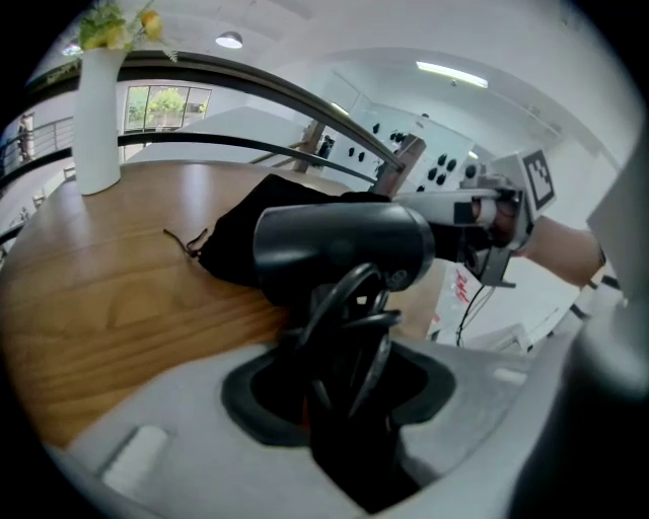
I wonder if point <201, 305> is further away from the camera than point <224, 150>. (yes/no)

no

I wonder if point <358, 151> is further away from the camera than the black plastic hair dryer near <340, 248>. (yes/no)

yes

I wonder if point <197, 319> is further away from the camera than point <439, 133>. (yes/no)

no

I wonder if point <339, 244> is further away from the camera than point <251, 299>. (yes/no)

no

